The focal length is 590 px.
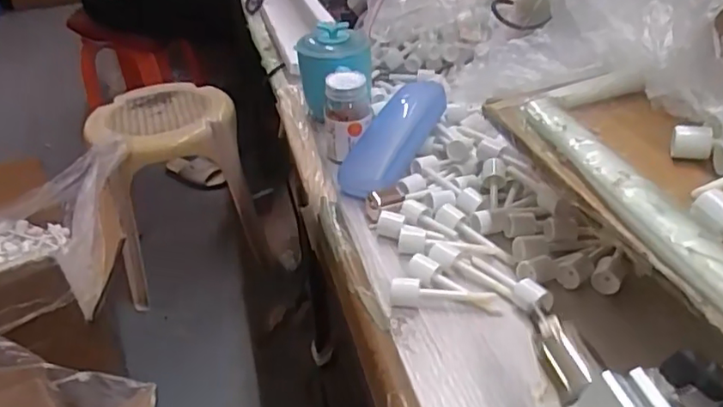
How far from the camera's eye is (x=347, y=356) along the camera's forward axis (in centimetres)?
100.7

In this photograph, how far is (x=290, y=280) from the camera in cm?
154.4

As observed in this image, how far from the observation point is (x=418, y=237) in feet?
1.551

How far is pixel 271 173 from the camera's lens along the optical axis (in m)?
1.815

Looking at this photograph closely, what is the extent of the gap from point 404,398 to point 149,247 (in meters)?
1.434

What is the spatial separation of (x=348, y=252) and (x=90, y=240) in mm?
691

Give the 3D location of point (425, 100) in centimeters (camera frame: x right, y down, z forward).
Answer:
(6.4, -10.3, 58.4)

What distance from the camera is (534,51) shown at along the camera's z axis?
1.894ft

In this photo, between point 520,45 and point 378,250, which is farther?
point 520,45

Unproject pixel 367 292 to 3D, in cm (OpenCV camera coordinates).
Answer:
(0.4, 6.5, 43.1)

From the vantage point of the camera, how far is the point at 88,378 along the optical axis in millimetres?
740

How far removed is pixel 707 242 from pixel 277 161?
5.100ft

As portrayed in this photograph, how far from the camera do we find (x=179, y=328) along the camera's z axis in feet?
4.656

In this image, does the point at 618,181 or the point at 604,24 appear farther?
the point at 604,24

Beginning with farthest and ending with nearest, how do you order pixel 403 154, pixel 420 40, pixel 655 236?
1. pixel 420 40
2. pixel 403 154
3. pixel 655 236

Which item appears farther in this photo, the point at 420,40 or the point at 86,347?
the point at 86,347

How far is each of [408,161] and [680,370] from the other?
0.346 metres

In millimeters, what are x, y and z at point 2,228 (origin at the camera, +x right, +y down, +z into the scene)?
(-699, 49, 1171)

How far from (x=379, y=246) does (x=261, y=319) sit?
1.091 meters

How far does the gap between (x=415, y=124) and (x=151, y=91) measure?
1119mm

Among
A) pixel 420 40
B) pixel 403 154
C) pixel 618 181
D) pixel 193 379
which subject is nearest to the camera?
pixel 618 181

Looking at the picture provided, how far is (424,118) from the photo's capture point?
573mm

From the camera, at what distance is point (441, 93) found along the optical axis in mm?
588
